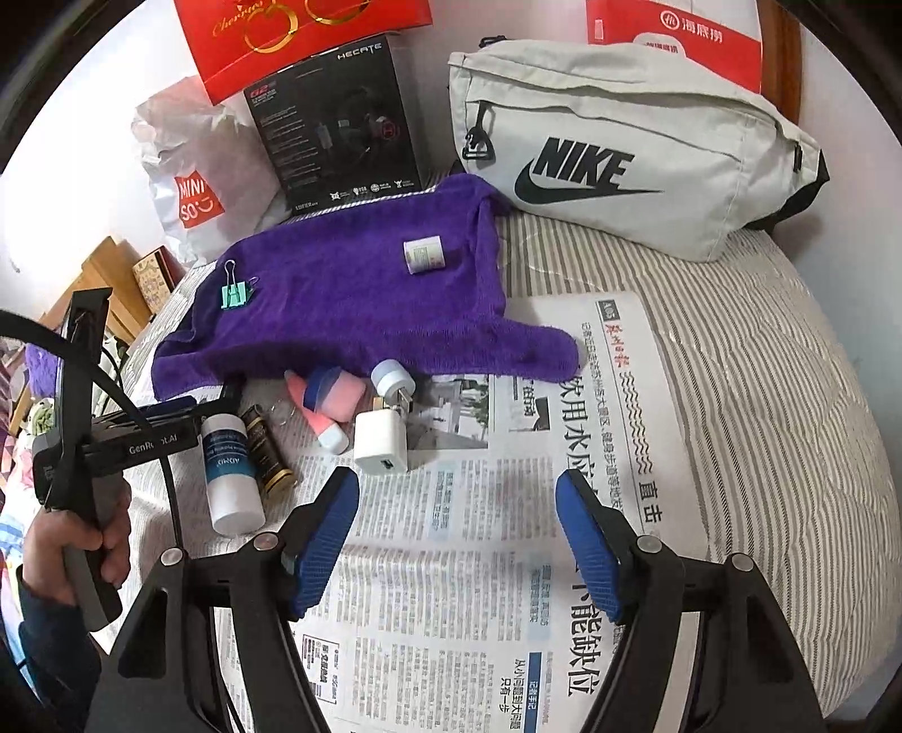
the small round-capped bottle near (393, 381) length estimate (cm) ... 3
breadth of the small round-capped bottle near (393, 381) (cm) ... 2
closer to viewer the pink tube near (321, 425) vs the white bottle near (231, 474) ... white bottle
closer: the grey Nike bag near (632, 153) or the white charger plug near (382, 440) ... white charger plug
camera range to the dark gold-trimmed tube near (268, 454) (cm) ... 20
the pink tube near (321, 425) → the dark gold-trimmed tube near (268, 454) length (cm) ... 4
